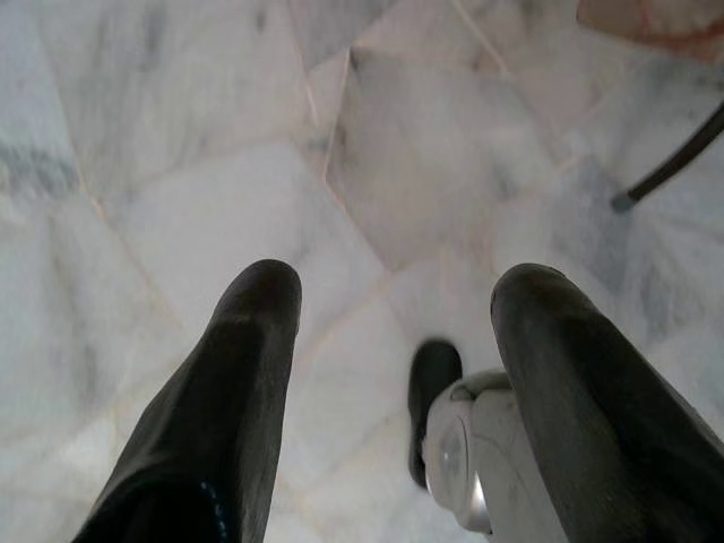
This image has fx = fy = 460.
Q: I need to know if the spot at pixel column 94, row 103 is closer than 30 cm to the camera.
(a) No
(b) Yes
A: a
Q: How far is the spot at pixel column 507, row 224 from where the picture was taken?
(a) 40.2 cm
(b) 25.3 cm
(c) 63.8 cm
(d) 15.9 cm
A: c
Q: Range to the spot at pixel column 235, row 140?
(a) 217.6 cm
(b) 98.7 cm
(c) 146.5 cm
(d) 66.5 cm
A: d
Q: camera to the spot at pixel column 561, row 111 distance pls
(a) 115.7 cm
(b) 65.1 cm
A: b
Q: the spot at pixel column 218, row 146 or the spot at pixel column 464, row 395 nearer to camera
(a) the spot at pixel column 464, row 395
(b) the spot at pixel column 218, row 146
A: a
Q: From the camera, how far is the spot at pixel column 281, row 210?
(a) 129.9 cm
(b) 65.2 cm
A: b
